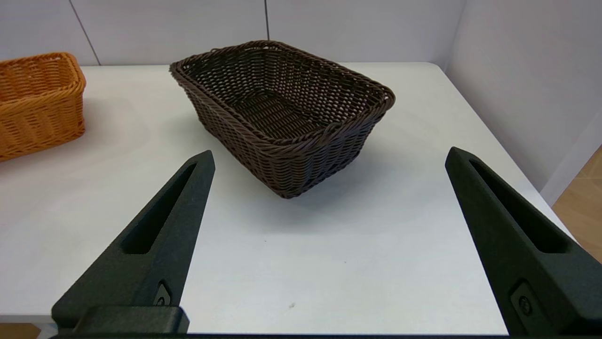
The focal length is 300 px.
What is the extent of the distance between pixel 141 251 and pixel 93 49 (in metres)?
0.825

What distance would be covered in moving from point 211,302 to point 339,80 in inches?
12.81

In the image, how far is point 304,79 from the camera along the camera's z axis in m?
0.492

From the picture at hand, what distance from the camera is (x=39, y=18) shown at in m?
0.664

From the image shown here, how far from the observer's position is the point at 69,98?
0.459 metres

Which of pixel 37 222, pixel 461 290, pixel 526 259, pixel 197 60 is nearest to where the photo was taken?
pixel 526 259

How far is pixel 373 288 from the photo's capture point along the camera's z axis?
29.1cm

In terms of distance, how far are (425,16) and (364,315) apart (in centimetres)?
61.0

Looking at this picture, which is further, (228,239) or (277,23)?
(277,23)

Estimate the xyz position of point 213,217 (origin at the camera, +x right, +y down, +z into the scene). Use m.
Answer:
(-0.106, 0.056, 0.365)

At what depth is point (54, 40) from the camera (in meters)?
0.697

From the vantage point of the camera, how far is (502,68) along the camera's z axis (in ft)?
1.610

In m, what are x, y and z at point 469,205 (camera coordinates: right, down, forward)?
(0.059, 0.012, 0.106)

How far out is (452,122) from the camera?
20.22 inches

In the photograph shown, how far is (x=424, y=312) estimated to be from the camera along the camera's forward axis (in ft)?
0.894

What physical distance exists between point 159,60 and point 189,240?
0.748m

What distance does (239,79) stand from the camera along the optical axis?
0.537 metres

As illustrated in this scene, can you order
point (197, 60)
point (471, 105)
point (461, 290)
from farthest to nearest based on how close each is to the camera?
point (471, 105) → point (197, 60) → point (461, 290)

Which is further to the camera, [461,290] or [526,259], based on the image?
[461,290]

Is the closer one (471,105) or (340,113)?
(340,113)

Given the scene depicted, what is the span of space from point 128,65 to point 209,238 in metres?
0.610

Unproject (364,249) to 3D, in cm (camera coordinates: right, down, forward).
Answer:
(6.8, 8.4, 32.5)

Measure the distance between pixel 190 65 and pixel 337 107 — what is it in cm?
24.0
